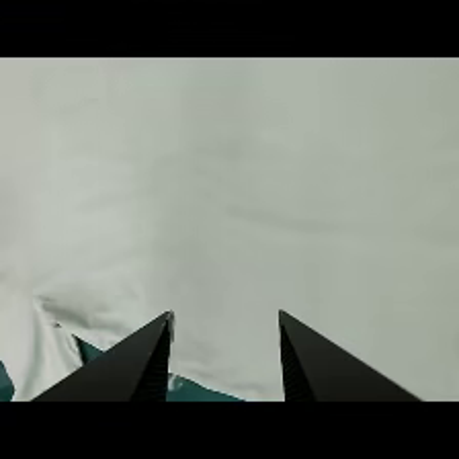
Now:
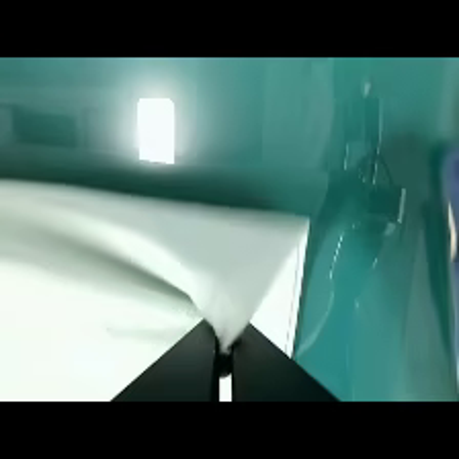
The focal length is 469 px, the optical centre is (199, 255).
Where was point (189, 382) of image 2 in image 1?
on the gripper
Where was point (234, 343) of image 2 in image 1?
on the gripper
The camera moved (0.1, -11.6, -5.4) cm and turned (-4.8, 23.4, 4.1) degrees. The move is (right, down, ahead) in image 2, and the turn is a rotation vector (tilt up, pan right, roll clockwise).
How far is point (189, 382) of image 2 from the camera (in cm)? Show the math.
In image 1: it moves with the camera, so can't triangulate
Depth by eye ≈ 11.1 cm
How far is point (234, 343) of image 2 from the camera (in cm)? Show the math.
In image 1: it moves with the camera, so can't triangulate
Depth by eye ≈ 14.2 cm
